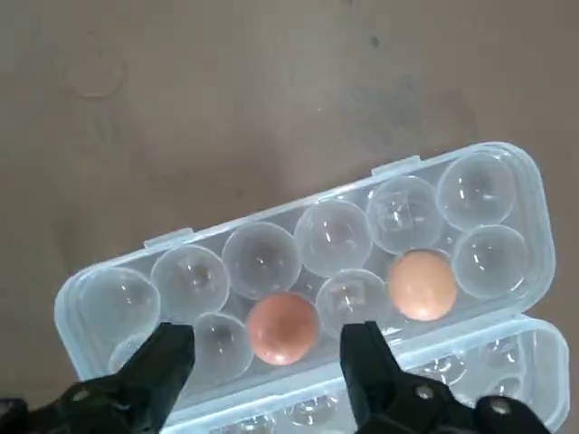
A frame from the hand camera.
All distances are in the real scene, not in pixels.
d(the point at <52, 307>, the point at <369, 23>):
11.7 inches
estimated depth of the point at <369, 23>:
9.1 inches
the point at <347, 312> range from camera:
9.3 inches
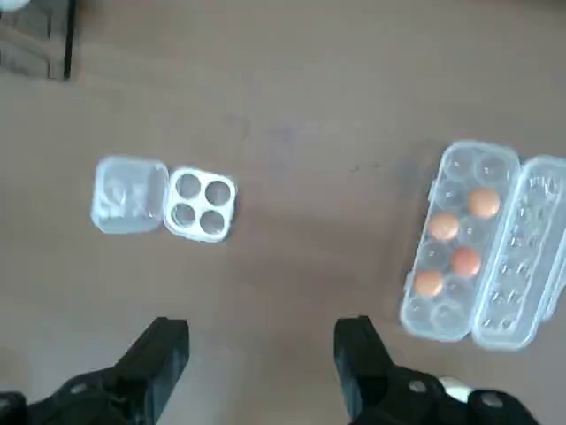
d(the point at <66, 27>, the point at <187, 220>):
13.7 inches
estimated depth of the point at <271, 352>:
23.3 inches
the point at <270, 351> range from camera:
23.3 inches
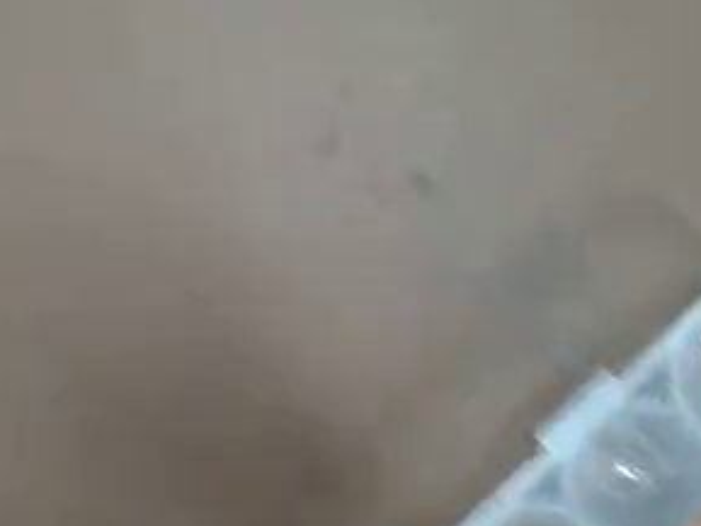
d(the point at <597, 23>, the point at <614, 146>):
1.6 inches
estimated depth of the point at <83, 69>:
12.6 inches
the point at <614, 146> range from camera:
13.1 inches
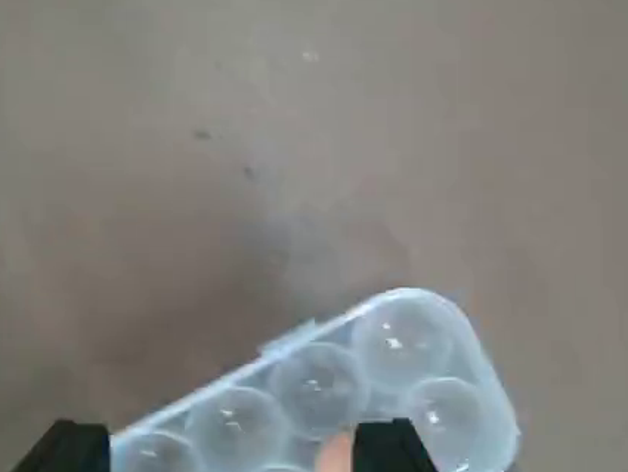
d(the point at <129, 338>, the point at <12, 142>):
4.8 inches
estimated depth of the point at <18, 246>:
11.8 inches
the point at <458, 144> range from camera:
12.4 inches
